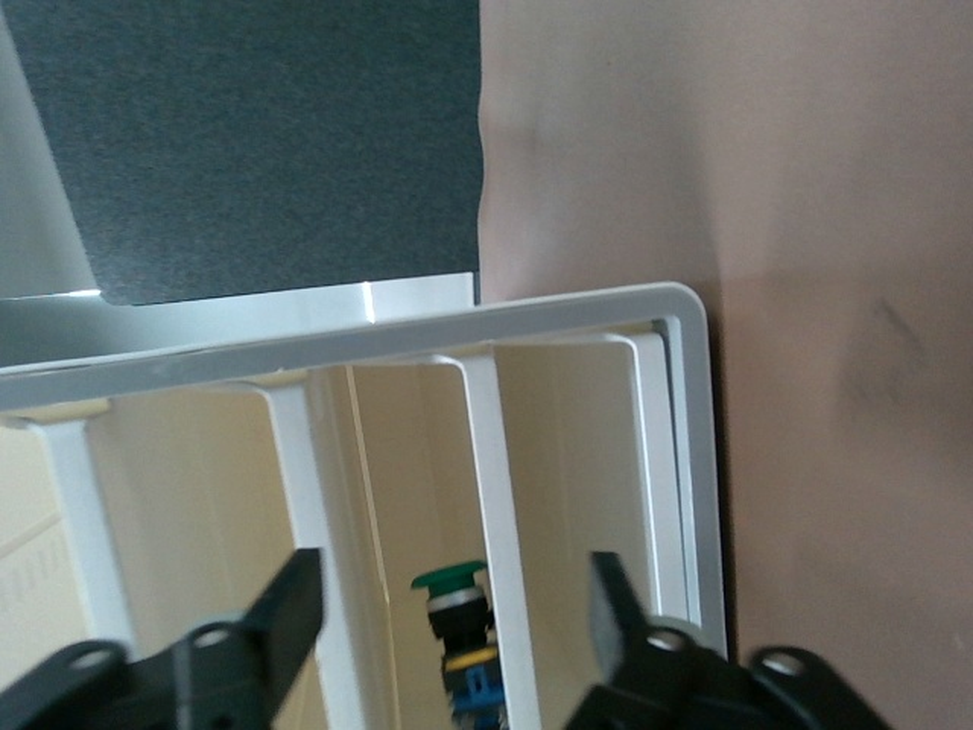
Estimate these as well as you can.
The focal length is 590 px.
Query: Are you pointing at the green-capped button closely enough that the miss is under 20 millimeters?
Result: No.
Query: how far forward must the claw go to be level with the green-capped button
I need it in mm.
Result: 98 millimeters ahead.
